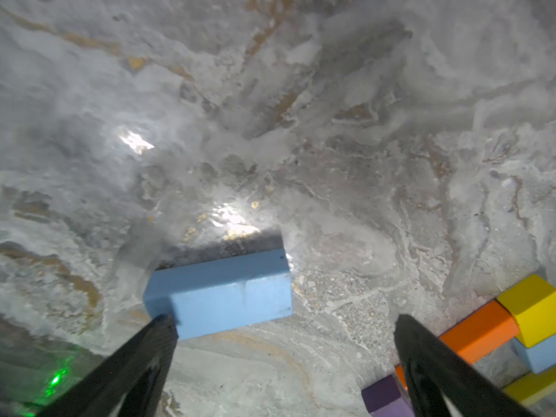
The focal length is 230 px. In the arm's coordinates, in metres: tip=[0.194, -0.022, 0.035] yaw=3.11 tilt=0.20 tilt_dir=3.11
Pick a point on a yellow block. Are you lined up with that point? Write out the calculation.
Yellow block: pixel (529, 300)
Going straight down, the gripper lands at: (278, 298)
Error right in the picture ≈ 0.173 m
Error up in the picture ≈ -0.043 m
Picture right, in the arm's axes = (cos(yaw), sin(yaw)) = (cos(3.11), sin(3.11)) = (-1.000, 0.032)
Picture up, in the arm's axes = (-sin(yaw), cos(yaw)) = (-0.032, -1.000)
Move = error right * picture right + error up * picture up = 0.173 * (-1.000, 0.032) + (-0.043) * (-0.032, -1.000) = (-0.172, 0.049) m
New position = tip + move = (0.194, -0.022) + (-0.172, 0.049) = (0.022, 0.027) m
Length of the move = sqrt((-0.172)^2 + 0.049^2) = 0.179 m
Lined up (within 0.02 m)? 0.179 >= 0.02, so no
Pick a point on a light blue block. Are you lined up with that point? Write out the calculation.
Light blue block: pixel (223, 294)
Going straight down, the gripper lands at: (278, 298)
Error right in the picture ≈ -0.024 m
Error up in the picture ≈ 0.007 m
Picture right, in the arm's axes = (cos(yaw), sin(yaw)) = (cos(3.11), sin(3.11)) = (-1.000, 0.032)
Picture up, in the arm's axes = (-sin(yaw), cos(yaw)) = (-0.032, -1.000)
Move = error right * picture right + error up * picture up = -0.024 * (-1.000, 0.032) + 0.007 * (-0.032, -1.000) = (0.024, -0.008) m
New position = tip + move = (0.194, -0.022) + (0.024, -0.008) = (0.218, -0.030) m
Length of the move = sqrt(0.024^2 + (-0.008)^2) = 0.025 m
Lined up (within 0.02 m)? 0.025 >= 0.02, so no
